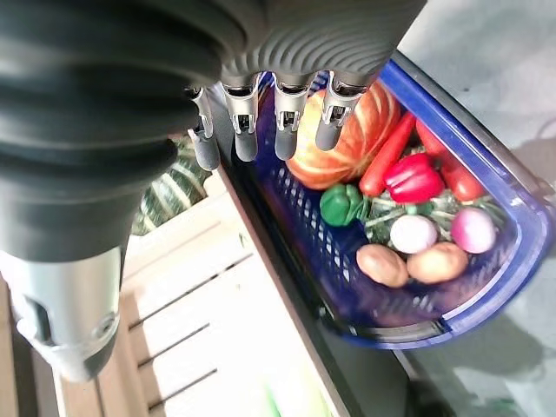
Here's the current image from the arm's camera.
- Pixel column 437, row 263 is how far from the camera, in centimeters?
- Depth: 46.9 centimetres.
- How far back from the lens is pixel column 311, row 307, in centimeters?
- Roughly 43.2 centimetres from the viewpoint.
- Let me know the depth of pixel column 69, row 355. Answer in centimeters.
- It's about 6.2 centimetres away.
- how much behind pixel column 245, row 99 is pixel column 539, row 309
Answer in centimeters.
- The gap is 41.3 centimetres.
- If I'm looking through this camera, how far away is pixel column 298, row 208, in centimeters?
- The depth is 57.0 centimetres.
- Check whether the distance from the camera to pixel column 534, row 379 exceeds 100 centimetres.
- no
